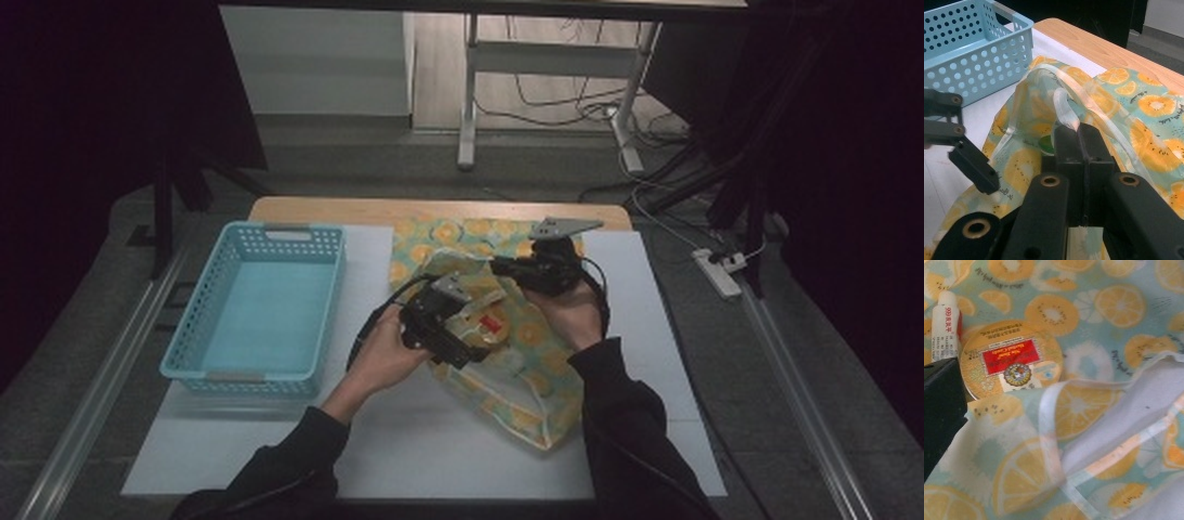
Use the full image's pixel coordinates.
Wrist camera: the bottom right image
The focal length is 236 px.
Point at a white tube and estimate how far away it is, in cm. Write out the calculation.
Position in the image: (946, 325)
Edge pixels: (932, 326), (958, 326)
Size in pixels = 958 - 932 = 26 px
True size ≈ 1.8 cm
Distance from the camera = focal length * true size / size in pixels = 236 * 1.8 / 26 = 16.3 cm
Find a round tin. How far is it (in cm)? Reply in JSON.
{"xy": [1012, 362], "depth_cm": 16.1}
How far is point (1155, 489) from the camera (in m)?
0.160
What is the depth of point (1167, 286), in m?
0.216
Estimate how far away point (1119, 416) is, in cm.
17.3
